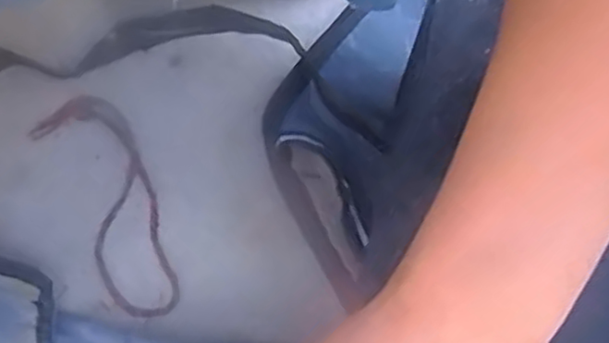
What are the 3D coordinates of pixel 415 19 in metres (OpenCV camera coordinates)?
(0.095, -0.131, 0.599)

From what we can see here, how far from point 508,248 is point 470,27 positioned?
259 millimetres

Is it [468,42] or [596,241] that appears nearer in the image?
[596,241]

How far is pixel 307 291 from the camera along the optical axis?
1.787 feet

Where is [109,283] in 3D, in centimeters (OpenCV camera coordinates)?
(-15.5, 8.9, 53.1)

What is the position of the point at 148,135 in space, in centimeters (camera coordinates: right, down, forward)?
(-13.1, -3.0, 56.1)

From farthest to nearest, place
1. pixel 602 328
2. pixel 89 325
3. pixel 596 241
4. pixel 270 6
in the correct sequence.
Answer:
pixel 270 6, pixel 89 325, pixel 602 328, pixel 596 241

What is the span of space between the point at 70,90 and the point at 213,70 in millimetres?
123

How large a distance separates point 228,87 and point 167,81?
0.053 m

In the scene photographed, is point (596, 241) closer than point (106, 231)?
Yes

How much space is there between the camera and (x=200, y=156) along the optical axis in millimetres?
567

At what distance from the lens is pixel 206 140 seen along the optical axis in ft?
1.879

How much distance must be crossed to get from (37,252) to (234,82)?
8.57 inches

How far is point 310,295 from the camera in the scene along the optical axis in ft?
1.779

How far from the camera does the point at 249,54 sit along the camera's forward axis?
0.593 m

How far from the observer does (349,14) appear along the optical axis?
0.537 metres

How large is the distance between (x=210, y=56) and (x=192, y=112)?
53 millimetres

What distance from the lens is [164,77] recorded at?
58.2 cm

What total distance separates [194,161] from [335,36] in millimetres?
154

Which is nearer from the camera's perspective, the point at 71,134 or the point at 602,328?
the point at 602,328

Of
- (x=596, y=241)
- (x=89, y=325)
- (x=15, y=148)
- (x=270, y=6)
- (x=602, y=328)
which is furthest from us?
(x=270, y=6)

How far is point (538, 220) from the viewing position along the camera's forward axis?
0.220 meters

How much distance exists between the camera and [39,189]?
1.802 feet
